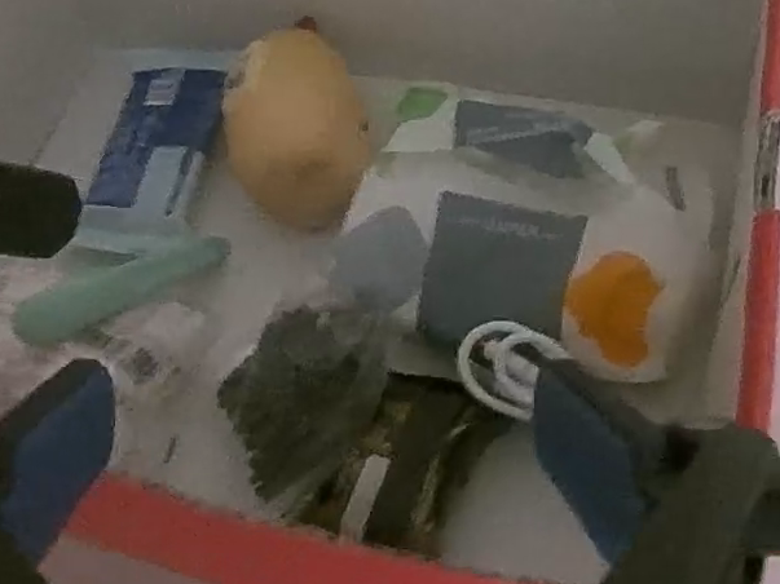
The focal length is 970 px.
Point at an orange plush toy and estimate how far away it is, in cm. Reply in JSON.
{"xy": [298, 145], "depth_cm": 31.2}
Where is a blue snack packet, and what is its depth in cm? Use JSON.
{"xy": [149, 151], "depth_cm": 35.7}
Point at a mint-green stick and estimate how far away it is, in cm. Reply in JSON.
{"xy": [123, 293], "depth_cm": 29.5}
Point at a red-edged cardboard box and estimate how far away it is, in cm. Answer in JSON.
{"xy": [770, 177], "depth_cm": 20.2}
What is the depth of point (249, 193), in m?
0.332
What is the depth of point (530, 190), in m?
0.271
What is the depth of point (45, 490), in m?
0.100
